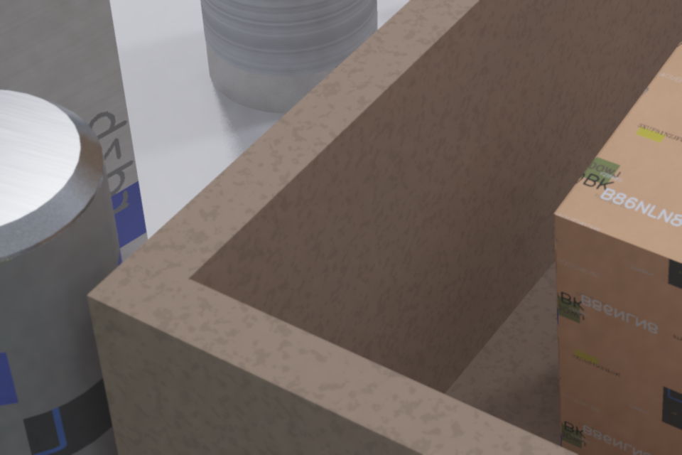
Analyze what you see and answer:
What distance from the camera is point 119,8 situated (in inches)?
23.81

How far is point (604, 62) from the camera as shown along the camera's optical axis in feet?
1.538

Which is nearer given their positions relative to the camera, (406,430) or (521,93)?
(406,430)

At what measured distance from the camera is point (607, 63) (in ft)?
1.546

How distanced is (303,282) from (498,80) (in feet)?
0.272

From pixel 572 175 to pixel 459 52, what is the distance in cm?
10.2

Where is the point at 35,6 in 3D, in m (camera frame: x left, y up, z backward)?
(0.077, 0.056, -0.427)

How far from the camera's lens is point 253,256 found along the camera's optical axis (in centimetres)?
33.9

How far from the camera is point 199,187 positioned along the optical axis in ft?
1.732

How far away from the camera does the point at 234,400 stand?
12.21 inches

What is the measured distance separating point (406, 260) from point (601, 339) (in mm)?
50

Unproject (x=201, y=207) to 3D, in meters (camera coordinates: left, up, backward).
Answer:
(0.028, 0.004, -0.336)

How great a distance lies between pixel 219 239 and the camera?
0.328 metres

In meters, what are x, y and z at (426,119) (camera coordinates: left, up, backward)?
(-0.019, 0.025, -0.385)

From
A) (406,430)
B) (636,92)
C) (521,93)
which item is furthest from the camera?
(636,92)

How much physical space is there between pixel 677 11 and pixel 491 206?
0.110m

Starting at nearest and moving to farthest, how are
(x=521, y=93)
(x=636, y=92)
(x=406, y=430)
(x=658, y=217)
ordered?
(x=406, y=430) → (x=658, y=217) → (x=521, y=93) → (x=636, y=92)

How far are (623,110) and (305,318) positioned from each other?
0.166 m

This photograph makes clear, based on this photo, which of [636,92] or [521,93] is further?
[636,92]

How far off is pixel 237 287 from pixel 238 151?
0.677 feet

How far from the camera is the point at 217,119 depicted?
55.3cm

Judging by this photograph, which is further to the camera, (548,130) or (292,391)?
(548,130)

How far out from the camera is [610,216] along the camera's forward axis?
365 millimetres
